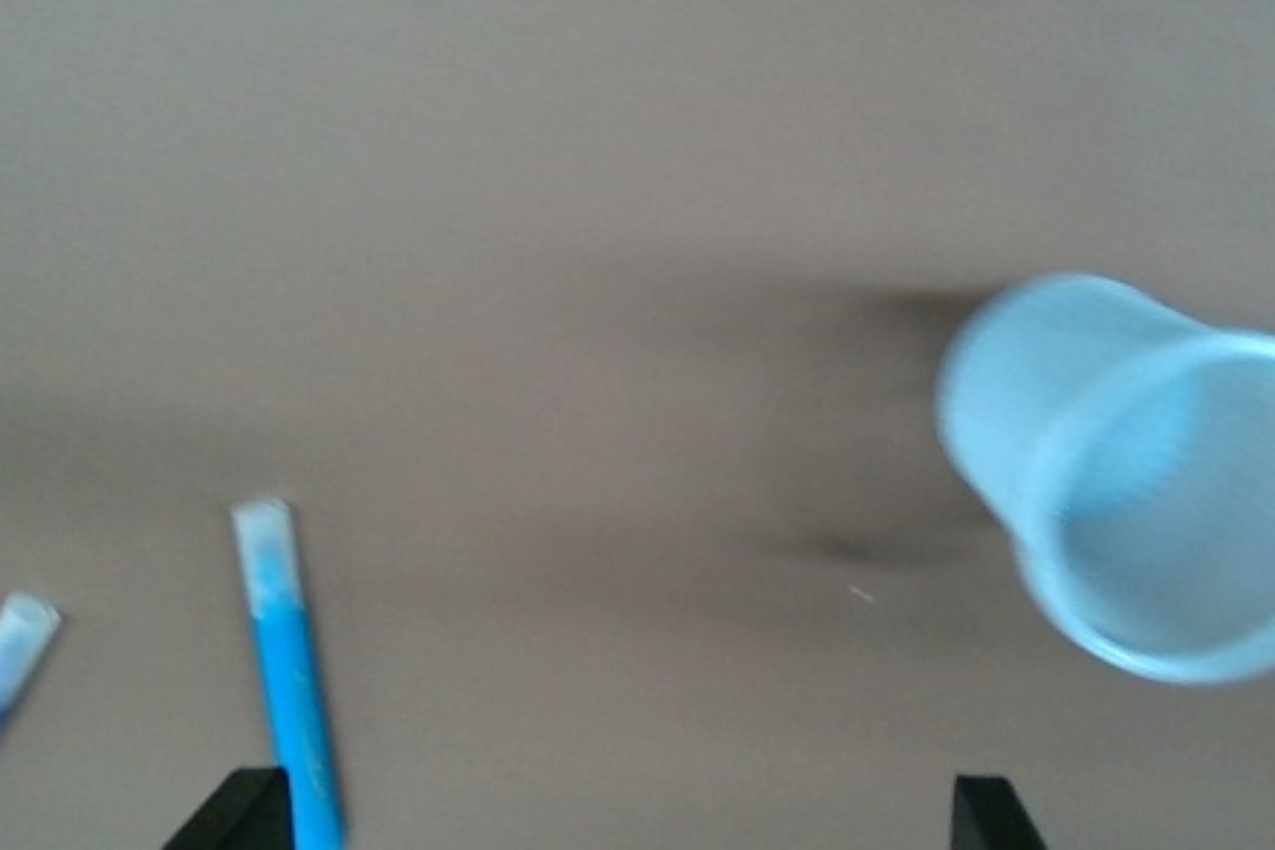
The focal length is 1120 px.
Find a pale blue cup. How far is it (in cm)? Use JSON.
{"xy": [1195, 478], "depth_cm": 34.4}
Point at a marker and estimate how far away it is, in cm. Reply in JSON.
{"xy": [24, 628], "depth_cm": 35.3}
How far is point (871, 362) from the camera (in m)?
0.354
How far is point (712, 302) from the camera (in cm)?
34.6
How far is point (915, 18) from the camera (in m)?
0.327
